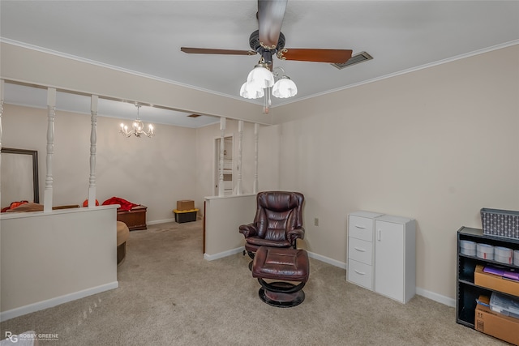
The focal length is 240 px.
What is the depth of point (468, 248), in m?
2.20
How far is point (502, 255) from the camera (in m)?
2.05
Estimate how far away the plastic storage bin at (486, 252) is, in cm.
211.9
